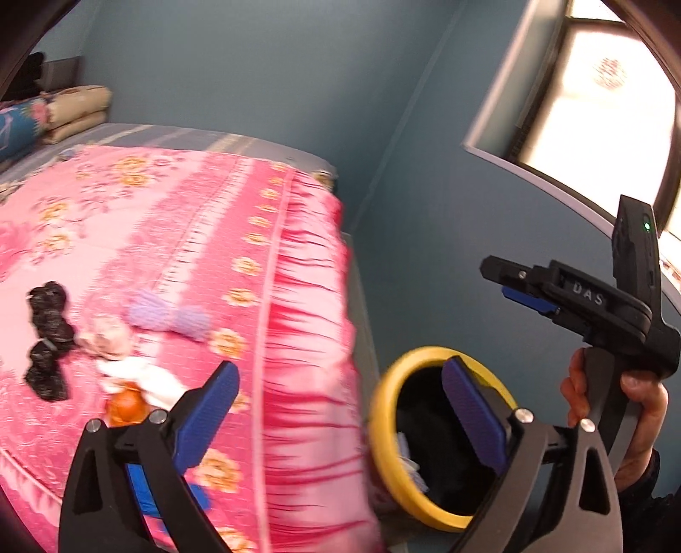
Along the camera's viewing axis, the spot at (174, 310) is 296 millimetres out.
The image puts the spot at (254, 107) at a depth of 1238 millimetres.
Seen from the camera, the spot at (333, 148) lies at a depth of 1459 millimetres.
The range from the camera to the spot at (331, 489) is 226 millimetres.
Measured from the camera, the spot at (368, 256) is 1406 millimetres away.
